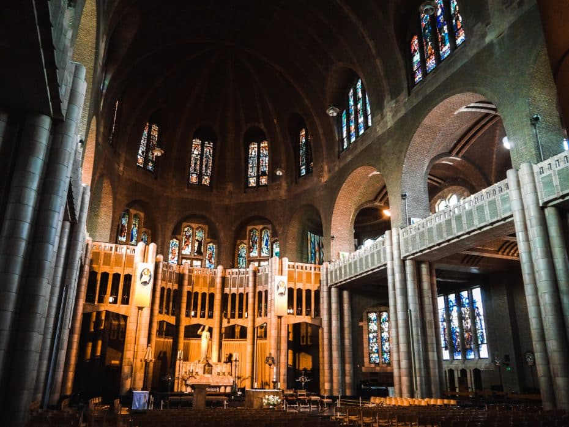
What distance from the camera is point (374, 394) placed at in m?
28.5

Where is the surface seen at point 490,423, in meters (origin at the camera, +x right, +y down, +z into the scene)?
(3.99, 4.04, 8.61)

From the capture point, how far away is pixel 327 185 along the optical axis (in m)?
32.3

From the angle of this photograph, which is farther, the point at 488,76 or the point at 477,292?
the point at 477,292

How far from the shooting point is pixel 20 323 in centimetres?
911

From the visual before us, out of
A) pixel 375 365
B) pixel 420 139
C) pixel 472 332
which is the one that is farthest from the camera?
pixel 375 365

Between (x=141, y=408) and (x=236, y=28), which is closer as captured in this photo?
(x=141, y=408)

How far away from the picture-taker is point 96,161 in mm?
27250

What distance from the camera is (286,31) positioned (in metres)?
31.7

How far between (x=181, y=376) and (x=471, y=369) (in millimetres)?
18343

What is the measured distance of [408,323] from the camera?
70.7 feet

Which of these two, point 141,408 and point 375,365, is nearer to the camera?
point 141,408

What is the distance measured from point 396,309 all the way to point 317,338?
38.8 feet

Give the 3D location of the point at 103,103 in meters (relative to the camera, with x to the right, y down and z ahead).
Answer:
(-10.94, -6.66, 26.91)

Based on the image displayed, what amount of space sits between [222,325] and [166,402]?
7706 millimetres

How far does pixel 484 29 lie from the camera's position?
19.7m

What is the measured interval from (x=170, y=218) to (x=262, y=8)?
17089 mm

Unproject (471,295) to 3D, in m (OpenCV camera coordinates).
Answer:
(12.43, 5.47, 29.66)

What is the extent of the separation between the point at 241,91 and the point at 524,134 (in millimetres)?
25385

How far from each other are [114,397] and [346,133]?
22244 millimetres

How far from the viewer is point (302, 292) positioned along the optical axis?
99.4 ft

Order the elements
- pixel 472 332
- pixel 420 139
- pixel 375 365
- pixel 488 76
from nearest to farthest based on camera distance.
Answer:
pixel 488 76
pixel 420 139
pixel 472 332
pixel 375 365

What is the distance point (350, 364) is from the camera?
90.2ft
